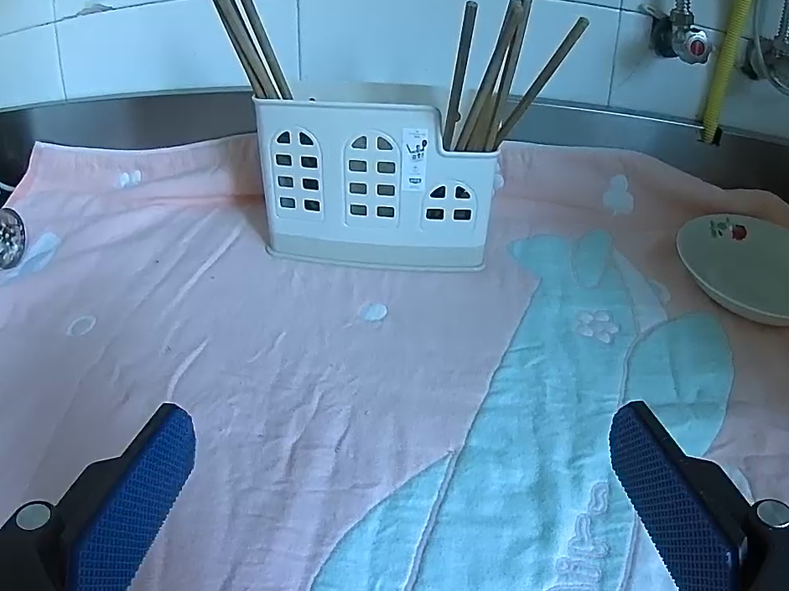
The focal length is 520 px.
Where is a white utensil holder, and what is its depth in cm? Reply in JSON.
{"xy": [360, 179], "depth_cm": 39.9}
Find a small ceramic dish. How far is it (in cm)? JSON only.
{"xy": [751, 266], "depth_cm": 43.1}
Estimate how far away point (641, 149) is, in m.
0.496
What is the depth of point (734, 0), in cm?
40.3
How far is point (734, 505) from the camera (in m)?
0.062
